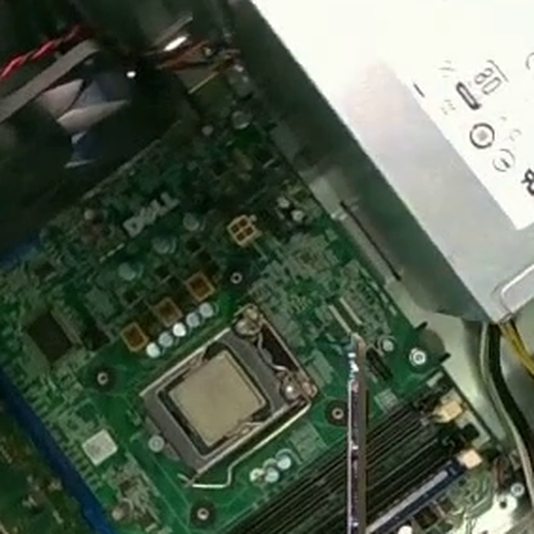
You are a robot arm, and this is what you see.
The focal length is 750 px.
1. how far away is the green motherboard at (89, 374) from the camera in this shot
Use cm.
I'd estimate 33.5 cm.
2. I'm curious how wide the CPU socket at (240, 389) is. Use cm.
I'd estimate 6.5 cm.
